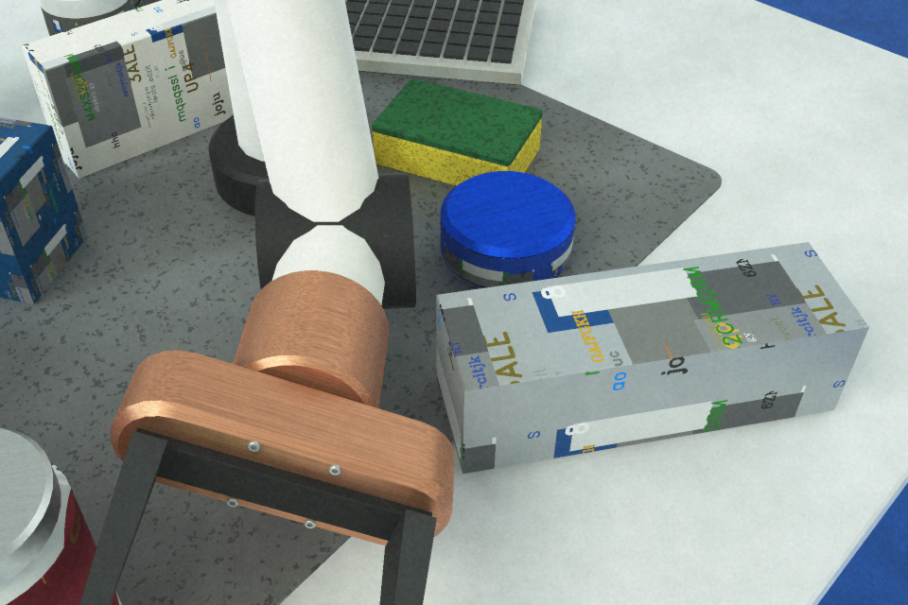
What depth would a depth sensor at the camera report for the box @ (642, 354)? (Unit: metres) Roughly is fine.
0.50
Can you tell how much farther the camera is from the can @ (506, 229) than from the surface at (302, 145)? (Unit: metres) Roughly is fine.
0.11
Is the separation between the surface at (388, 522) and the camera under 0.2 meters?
No
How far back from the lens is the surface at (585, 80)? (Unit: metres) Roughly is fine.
0.81
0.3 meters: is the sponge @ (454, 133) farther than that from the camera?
Yes
